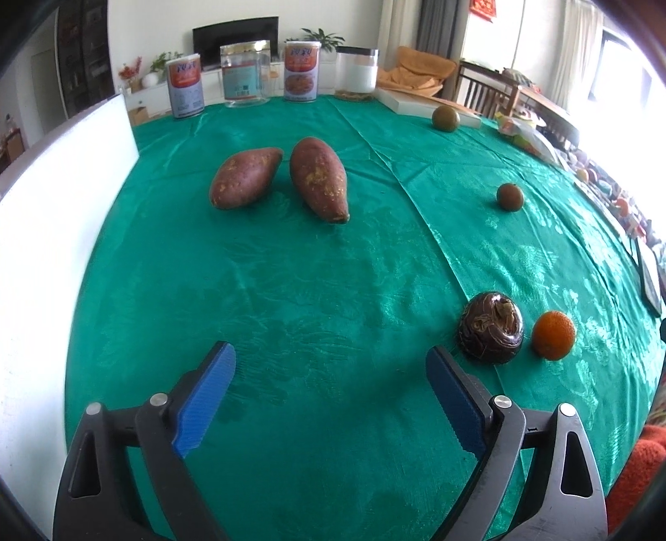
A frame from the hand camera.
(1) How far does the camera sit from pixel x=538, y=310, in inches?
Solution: About 5.7 inches.
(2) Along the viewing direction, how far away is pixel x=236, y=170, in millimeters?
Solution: 159 millimeters from the camera.
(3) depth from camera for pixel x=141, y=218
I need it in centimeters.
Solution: That's 17.4 centimeters.
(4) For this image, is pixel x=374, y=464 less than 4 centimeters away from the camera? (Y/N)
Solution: N.
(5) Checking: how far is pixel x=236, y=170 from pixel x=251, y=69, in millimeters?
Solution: Looks like 333 millimeters.
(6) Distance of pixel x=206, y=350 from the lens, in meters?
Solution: That's 0.115 meters.
